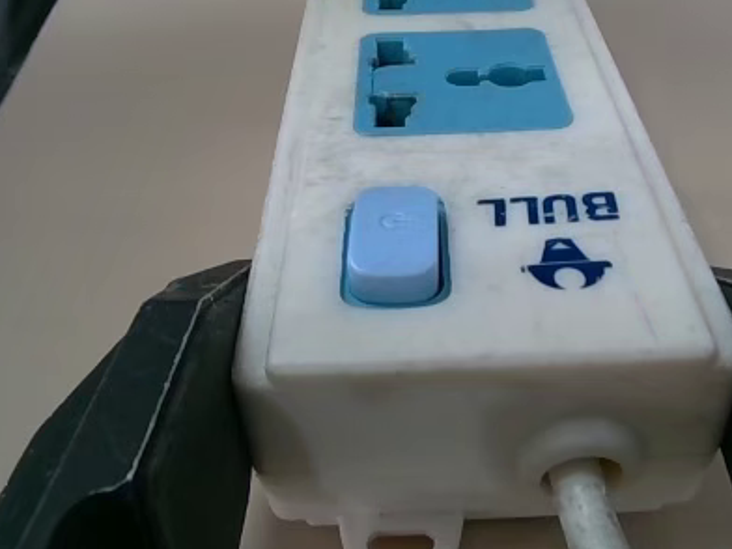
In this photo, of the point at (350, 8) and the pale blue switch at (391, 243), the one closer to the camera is the pale blue switch at (391, 243).
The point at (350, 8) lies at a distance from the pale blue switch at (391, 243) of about 68 mm.
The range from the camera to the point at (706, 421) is 79 mm.
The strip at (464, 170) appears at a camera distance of 96 mm.
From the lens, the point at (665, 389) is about 76 mm away.
